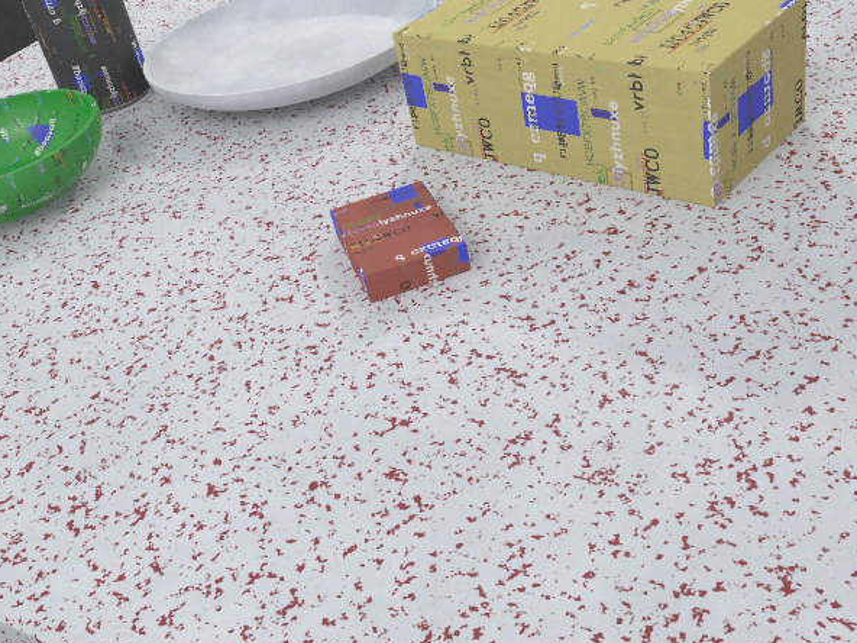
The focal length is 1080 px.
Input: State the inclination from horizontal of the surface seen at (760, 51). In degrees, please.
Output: around 90 degrees
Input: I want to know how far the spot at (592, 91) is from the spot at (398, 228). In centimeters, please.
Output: around 11.6 cm
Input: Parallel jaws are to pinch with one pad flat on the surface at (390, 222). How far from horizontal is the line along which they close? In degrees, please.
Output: around 90 degrees
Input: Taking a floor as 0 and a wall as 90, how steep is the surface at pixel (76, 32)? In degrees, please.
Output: around 90 degrees
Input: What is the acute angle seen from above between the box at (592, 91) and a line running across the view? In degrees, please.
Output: around 40 degrees
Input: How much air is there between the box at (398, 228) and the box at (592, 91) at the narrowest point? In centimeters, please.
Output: around 5.3 cm
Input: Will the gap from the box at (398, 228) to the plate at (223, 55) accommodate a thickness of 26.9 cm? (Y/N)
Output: N
